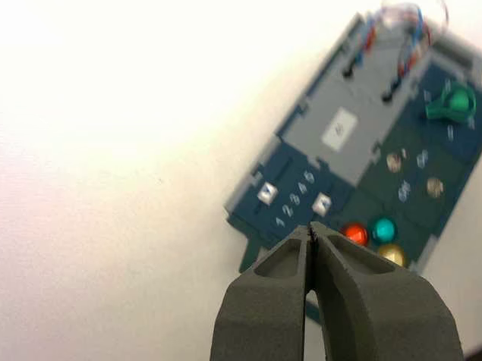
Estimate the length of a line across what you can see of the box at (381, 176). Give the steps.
Physical size ≈ 22.1 cm
Opposite edges: (290, 112), (446, 222)
Size in pixels = √((446 − 290)² + (222 − 112)²) = 191 px
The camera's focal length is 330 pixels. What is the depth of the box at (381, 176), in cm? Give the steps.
Distance = focal length × physical size ÷ size in pixels = 330 × 22.1 ÷ 191 = 38.2 cm
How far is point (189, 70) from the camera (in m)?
0.483
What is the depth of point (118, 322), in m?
0.399
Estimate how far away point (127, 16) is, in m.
0.495
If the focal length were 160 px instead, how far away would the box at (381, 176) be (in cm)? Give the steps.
Distance = focal length × physical size ÷ size in pixels = 160 × 22.1 ÷ 191 = 18.5 cm
